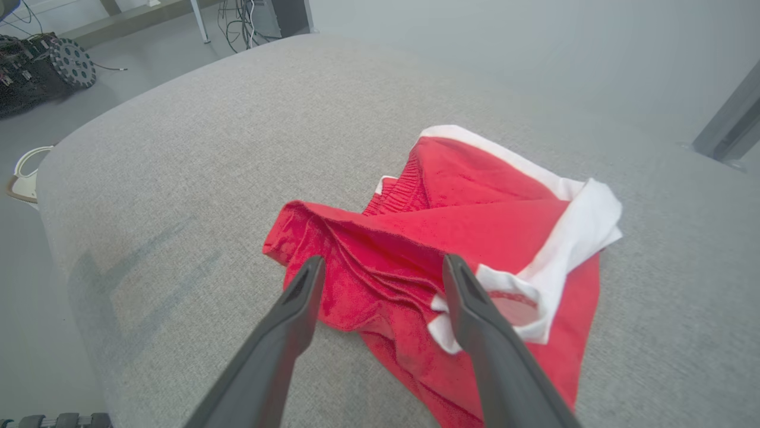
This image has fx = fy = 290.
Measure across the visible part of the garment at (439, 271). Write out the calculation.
Actual size ≈ 16.7 cm
Opposite edges: (281, 210), (588, 330)
Size in the image = √((588 - 281)² + (330 - 210)²) = 330 px
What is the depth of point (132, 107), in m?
0.38
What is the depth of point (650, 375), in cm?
14.0
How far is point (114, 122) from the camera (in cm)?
35.9
